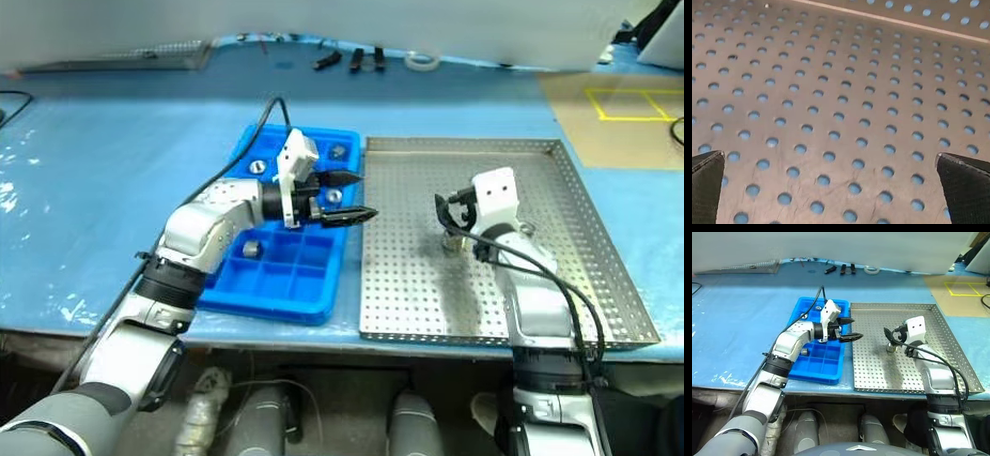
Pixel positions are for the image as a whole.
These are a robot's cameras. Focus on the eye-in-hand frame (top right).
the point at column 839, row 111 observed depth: 19.2 centimeters
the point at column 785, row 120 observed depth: 17.8 centimeters
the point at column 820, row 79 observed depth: 21.1 centimeters
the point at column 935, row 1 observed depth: 28.2 centimeters
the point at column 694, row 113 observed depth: 16.9 centimeters
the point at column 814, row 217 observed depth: 14.1 centimeters
